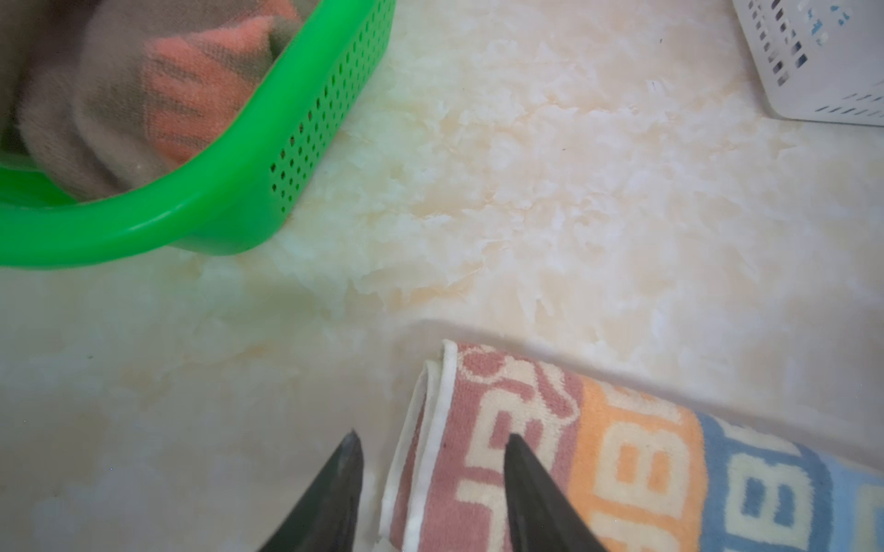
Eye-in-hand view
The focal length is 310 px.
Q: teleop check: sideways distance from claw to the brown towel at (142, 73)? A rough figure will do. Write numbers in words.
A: left by one hundred six millimetres
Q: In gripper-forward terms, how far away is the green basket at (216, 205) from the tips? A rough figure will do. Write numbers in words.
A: twenty-seven millimetres
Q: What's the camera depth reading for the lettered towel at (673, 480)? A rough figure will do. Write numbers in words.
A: one hundred forty-eight millimetres
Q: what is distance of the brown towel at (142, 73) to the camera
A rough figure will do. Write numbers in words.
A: one hundred fifteen millimetres
